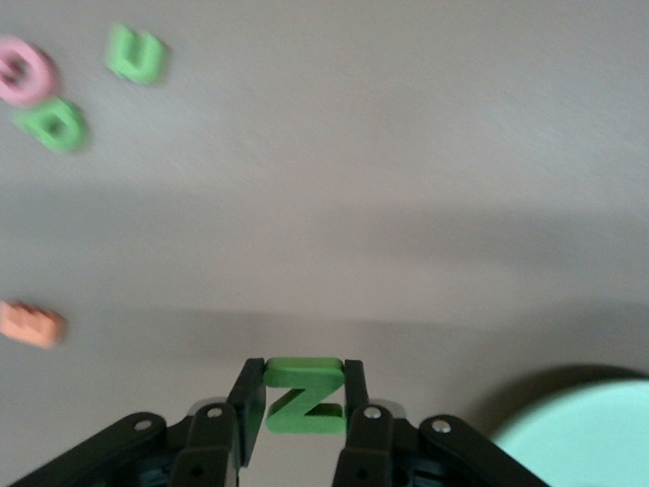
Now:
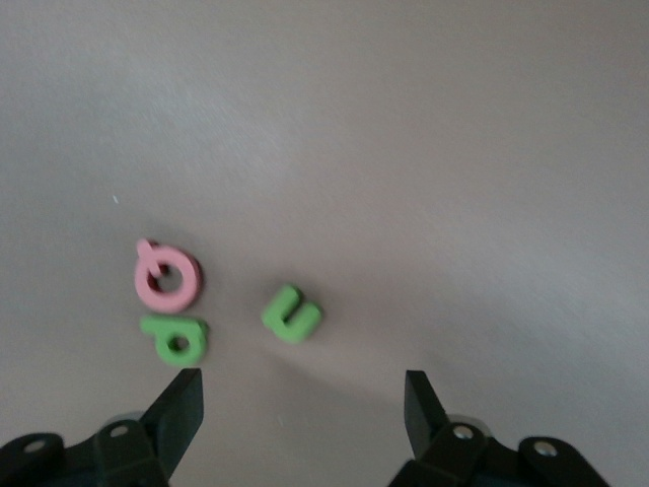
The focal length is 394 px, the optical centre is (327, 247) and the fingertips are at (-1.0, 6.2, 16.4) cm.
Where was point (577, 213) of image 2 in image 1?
out of view
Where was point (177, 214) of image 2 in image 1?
out of view
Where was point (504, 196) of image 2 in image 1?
out of view
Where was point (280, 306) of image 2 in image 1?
[121, 49]
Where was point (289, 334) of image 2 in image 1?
[140, 74]
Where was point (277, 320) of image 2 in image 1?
[124, 63]
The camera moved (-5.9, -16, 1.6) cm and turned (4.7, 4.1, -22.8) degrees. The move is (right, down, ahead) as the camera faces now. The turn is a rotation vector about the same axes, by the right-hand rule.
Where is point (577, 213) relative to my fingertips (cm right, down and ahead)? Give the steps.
Match in image 1: out of view, so can't triangulate
Depth by eye ≈ 20.1 cm
Right of the camera ≈ 12.9 cm
Down from the camera ≈ -1.8 cm
Offset = (right, down, depth) − fingertips = (12.9, -1.8, 20.1) − (-1.0, 6.2, 16.4) = (13.9, -8.0, 3.7) cm
Between the fingers? no
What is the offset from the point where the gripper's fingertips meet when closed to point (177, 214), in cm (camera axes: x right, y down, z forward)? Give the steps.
Match in image 1: out of view, so can't triangulate
Depth by eye ≈ 20.5 cm
Right of the camera = (x − centre x) × depth ÷ focal length = (177 − 327) × 20.5 ÷ 394 = -7.8 cm
Down from the camera = (y − centre y) × depth ÷ focal length = (214 − 247) × 20.5 ÷ 394 = -1.7 cm
Offset = (right, down, depth) − fingertips = (-7.8, -1.7, 20.5) − (-1.0, 6.2, 16.4) = (-6.8, -7.9, 4.1) cm
Between the fingers? no
